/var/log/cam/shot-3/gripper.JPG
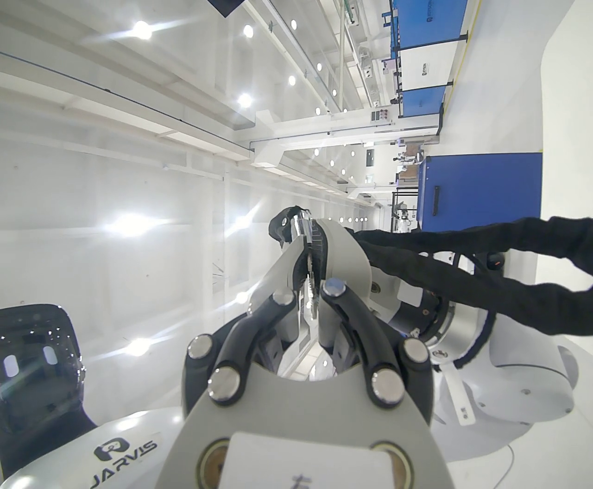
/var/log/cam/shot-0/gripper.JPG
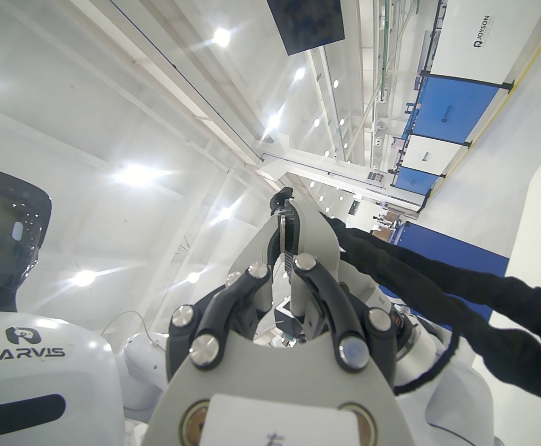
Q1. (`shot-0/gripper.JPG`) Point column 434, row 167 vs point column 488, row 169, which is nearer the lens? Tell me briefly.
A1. Point column 488, row 169, I think.

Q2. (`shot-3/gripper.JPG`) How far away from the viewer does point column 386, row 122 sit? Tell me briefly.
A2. Its depth is about 489.5 cm.

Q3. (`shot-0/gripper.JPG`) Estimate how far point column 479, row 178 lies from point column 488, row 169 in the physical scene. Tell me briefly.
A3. About 23.6 cm.

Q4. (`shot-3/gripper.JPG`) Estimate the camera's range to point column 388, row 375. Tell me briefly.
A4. 6.2 cm, roughly.

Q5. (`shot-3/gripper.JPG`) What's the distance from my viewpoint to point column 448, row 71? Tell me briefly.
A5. Maybe 385.4 cm.

